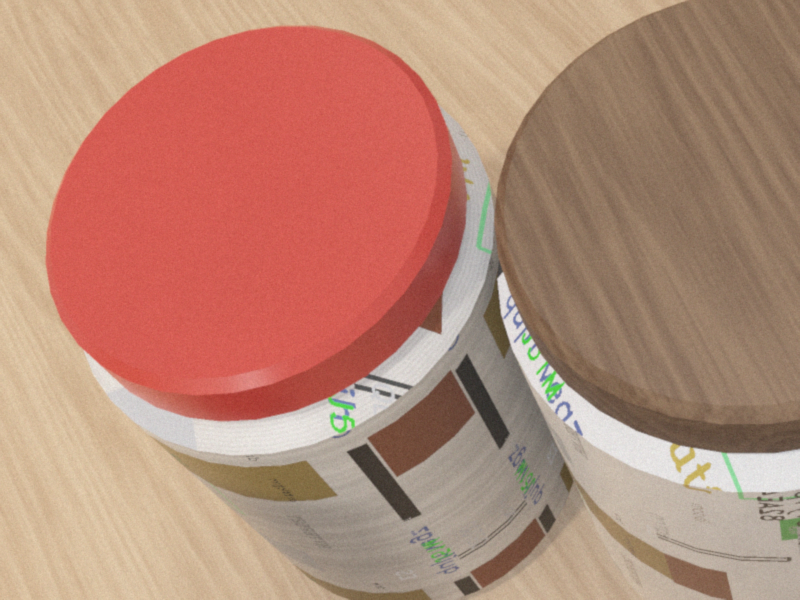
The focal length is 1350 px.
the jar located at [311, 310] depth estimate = 22 centimetres
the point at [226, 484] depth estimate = 25 centimetres
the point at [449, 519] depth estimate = 28 centimetres
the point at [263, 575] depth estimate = 33 centimetres
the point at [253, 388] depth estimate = 22 centimetres
